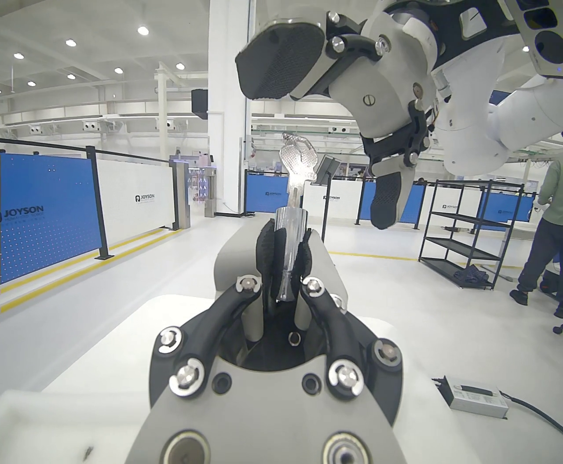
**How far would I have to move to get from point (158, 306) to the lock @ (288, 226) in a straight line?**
about 0.51 m

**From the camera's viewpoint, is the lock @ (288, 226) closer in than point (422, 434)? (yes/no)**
yes

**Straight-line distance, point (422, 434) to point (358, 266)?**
about 2.48 m

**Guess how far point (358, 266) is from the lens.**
about 2.57 m

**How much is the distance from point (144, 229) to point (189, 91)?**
about 3.96 m

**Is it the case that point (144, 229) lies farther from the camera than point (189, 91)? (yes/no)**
no

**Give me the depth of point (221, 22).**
about 3.74 m

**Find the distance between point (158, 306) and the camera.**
about 0.50 m

